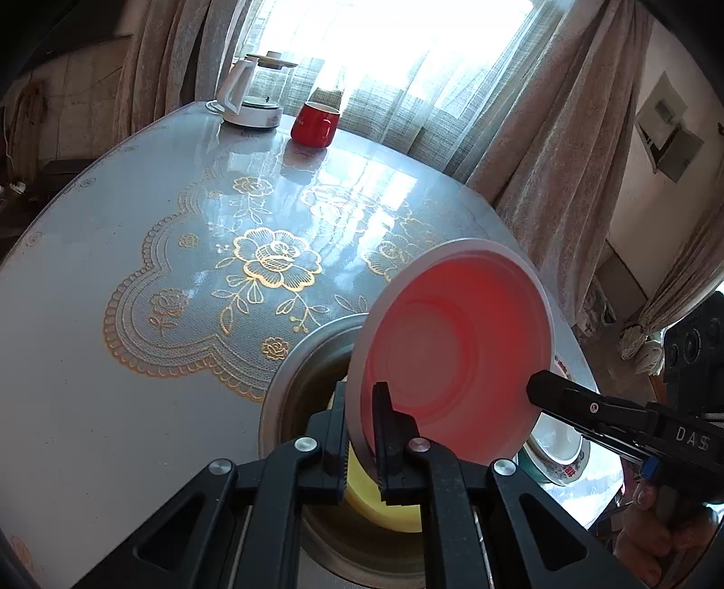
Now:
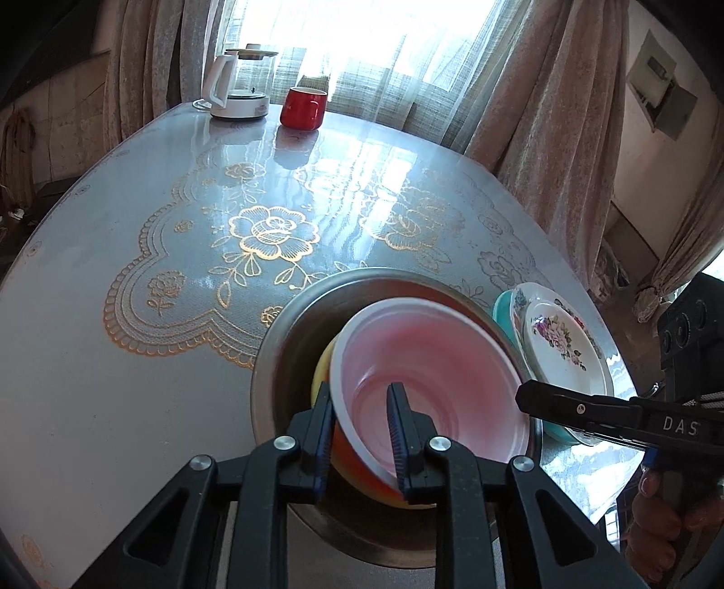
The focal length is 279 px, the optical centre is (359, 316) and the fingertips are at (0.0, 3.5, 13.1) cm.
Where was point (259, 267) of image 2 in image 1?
[261, 295]
